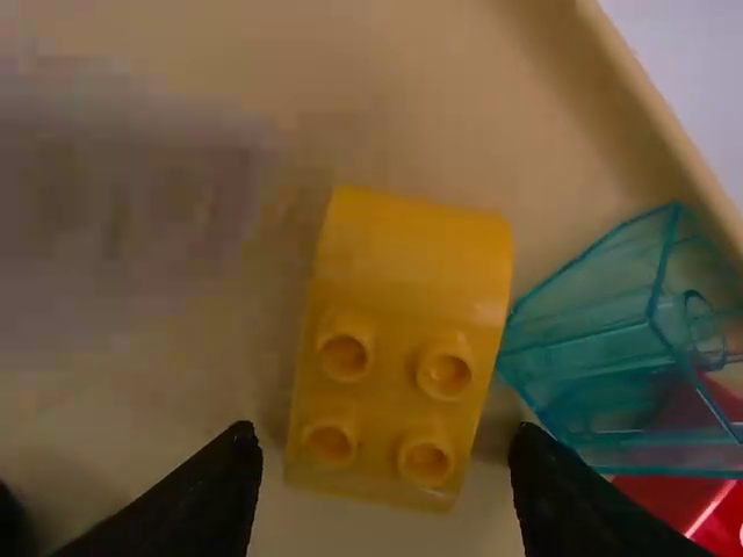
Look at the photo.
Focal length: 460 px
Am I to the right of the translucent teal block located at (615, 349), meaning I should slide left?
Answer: No
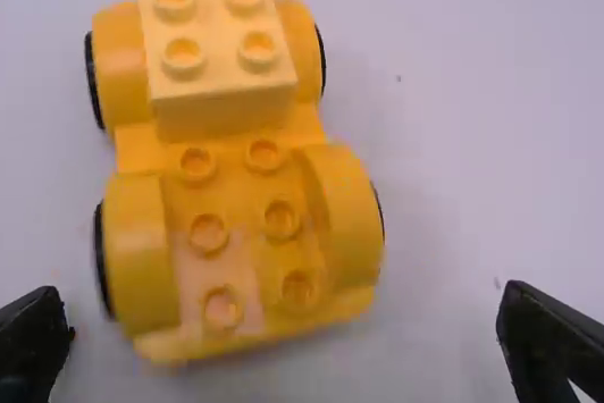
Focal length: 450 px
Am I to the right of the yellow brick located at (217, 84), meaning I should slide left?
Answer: Yes
